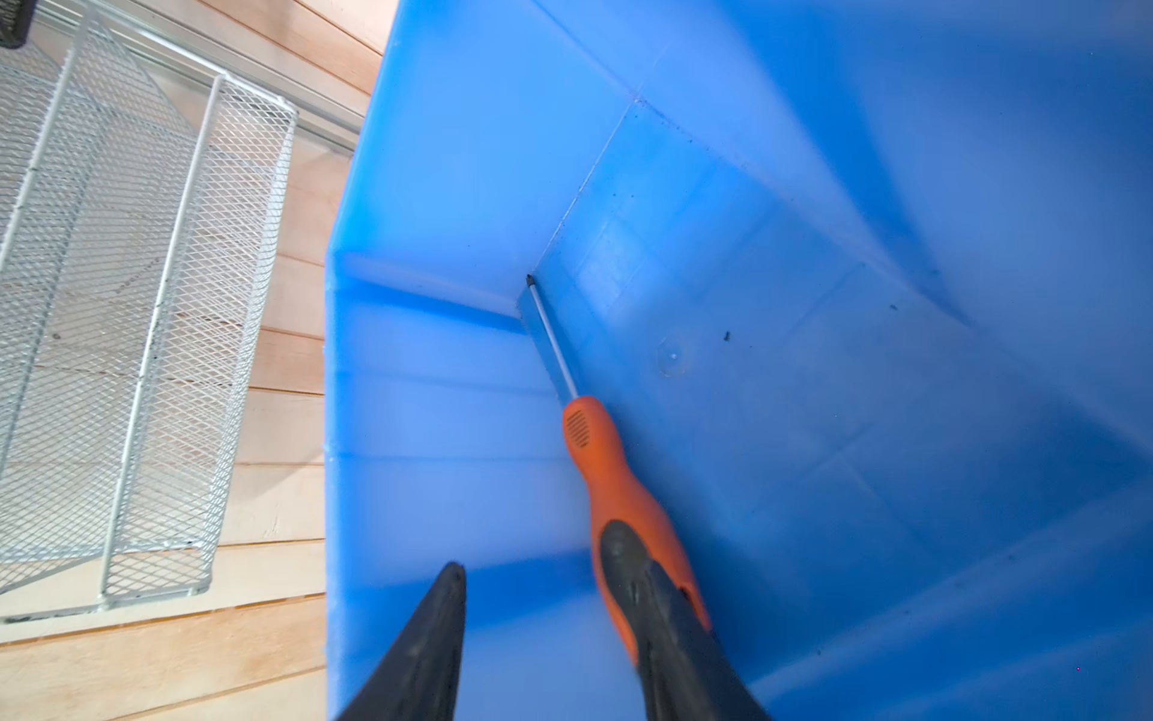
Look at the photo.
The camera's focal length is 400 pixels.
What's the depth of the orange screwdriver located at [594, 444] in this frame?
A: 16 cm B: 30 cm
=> A
